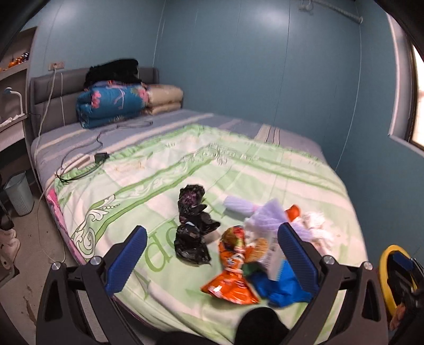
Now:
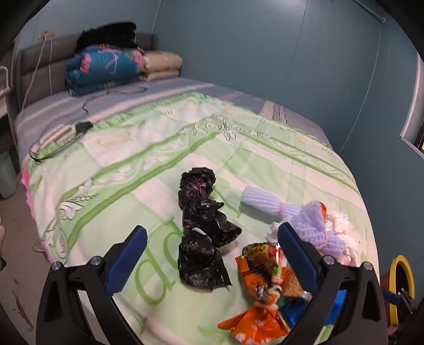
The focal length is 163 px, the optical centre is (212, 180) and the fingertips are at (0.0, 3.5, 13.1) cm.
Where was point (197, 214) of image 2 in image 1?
[188, 213]
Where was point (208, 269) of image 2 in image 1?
[195, 249]
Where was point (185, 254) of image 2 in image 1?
[179, 237]
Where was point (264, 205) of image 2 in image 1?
[241, 207]
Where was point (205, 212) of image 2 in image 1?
[193, 210]
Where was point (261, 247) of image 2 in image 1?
[229, 229]
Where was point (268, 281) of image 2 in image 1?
[233, 252]
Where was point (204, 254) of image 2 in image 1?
[192, 236]
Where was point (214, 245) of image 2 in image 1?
[200, 233]
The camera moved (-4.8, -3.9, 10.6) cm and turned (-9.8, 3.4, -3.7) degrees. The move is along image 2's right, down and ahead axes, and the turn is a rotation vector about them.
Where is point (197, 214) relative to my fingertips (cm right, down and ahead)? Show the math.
Match in image 1: (188, 213)
Lens distortion: small
With the camera's turn undone = (188, 213) rotated by (9.8, -3.4, 3.7) degrees = (177, 183)
Disparity in y = 183 - 214 = -31 px
Pixels from centre = 183 - 180 = 3 px
Depth = (focal length * move down - pixels from centre * move ahead) / disparity = (163 * (-3.9) - 3 * 10.6) / (-31) = (-635.7 - 31.8) / (-31) = -667.5 / (-31) = 21.5 cm
Right of the camera = (x - centre x) * depth / focal length = (197 - 212) * 21.5 / 163 = -2.0 cm
Down from the camera = (y - centre y) * depth / focal length = (214 - 180) * 21.5 / 163 = 4.5 cm
Offset = (right, down, depth) - fingertips = (-2.0, 4.5, 21.5) - (0.0, 3.5, 13.1) = (-2.0, 1.0, 8.4) cm
Between the fingers? no
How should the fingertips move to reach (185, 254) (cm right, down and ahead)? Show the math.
Match in image 1: (179, 237)
Lens distortion: small
With the camera's turn undone = (179, 237) rotated by (9.8, -3.4, 3.7) degrees = (168, 205)
Disparity in y = 205 - 254 = -49 px
Pixels from centre = 205 - 180 = 25 px
Depth = (focal length * move down - pixels from centre * move ahead) / disparity = (163 * (-3.9) - 25 * 10.6) / (-49) = (-635.7 - 265) / (-49) = -900.7 / (-49) = 18.4 cm
Right of the camera: about -3.2 cm
Down from the camera: about 9.1 cm
Offset = (right, down, depth) - fingertips = (-3.2, 9.1, 18.4) - (0.0, 3.5, 13.1) = (-3.2, 5.6, 5.3) cm
Between the fingers? no
